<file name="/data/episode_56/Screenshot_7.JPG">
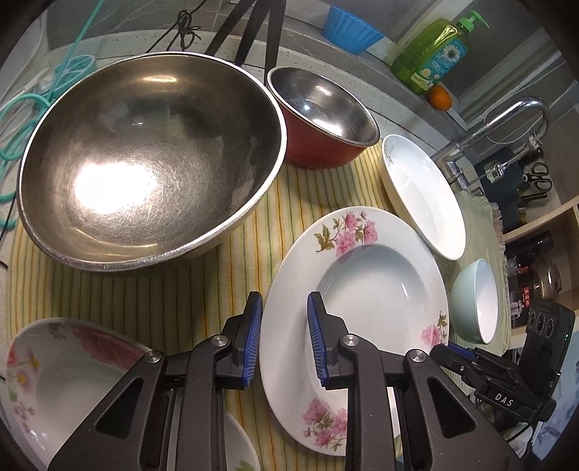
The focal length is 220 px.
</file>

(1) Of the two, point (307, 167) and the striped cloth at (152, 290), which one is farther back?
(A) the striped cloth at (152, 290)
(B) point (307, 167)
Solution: B
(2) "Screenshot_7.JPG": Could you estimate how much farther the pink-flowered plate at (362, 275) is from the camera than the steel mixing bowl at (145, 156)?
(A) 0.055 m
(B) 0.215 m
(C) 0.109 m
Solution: A
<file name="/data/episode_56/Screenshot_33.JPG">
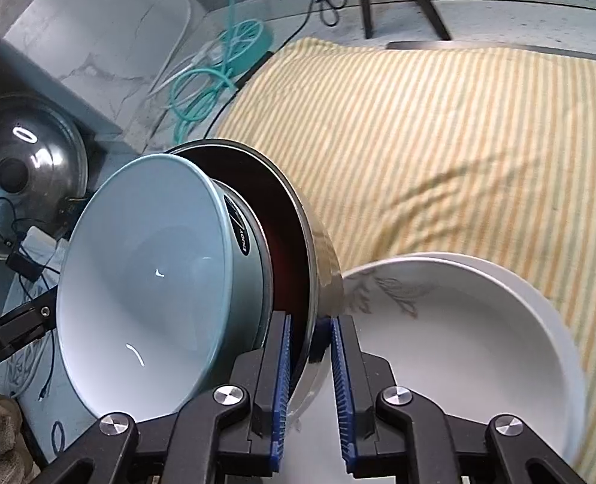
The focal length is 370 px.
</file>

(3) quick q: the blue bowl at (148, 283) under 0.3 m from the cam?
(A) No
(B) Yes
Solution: B
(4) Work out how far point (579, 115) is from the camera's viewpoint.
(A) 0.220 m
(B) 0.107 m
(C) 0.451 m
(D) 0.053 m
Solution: A
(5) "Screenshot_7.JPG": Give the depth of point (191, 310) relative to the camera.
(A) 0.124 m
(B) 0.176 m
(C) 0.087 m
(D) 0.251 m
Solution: A
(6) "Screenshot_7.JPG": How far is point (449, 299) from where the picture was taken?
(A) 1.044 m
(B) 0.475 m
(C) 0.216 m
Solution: C
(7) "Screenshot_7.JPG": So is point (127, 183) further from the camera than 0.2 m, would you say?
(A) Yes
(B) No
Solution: B
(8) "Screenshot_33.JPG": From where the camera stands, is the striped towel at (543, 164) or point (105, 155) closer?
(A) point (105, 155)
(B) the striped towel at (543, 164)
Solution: B
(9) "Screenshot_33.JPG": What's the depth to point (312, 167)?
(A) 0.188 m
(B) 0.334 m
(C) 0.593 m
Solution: B
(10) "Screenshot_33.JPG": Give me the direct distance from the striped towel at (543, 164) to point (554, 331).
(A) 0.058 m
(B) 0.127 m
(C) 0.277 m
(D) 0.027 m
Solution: B
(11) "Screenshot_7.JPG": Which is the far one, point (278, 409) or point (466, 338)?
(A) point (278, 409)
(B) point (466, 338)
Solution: B
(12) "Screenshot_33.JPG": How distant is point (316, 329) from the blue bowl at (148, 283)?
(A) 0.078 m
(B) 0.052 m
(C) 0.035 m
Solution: A
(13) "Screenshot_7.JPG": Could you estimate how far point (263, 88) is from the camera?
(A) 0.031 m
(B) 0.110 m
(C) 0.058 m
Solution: B
